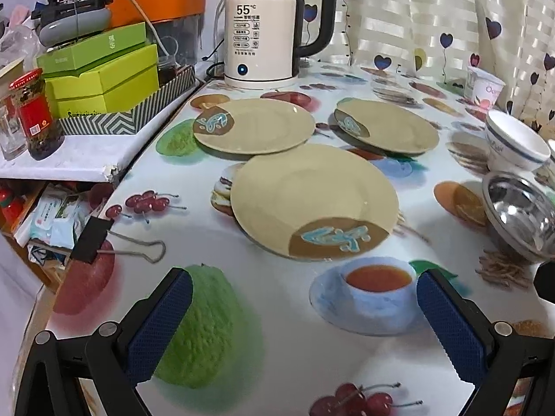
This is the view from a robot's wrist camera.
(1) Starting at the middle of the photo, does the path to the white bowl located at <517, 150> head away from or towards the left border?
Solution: away from
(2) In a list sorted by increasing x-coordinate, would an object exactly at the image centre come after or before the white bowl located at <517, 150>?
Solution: before
